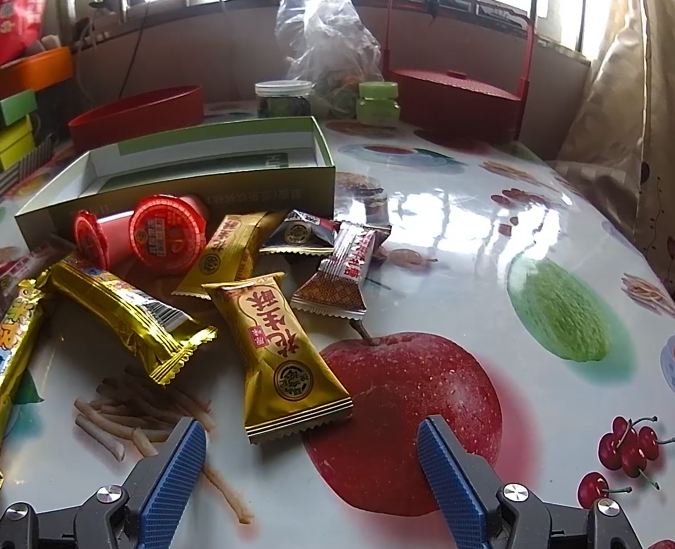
### What's the as-the-crow-flies distance from the surface at (84, 161) to the surface at (368, 323)?
a. 8.0 cm
b. 33.7 cm
c. 16.4 cm
b

### camera to the surface at (283, 521) distance pls
a. 4.4 cm
b. 6.3 cm
c. 9.1 cm
d. 13.0 cm
c

### Next: the surface at (228, 462) or the surface at (107, 501), which is closer to the camera?
a. the surface at (228, 462)
b. the surface at (107, 501)
b

### dist the surface at (340, 247) to the surface at (283, 521)?
a. 12.4 cm
b. 19.4 cm
c. 30.3 cm
d. 8.0 cm
a

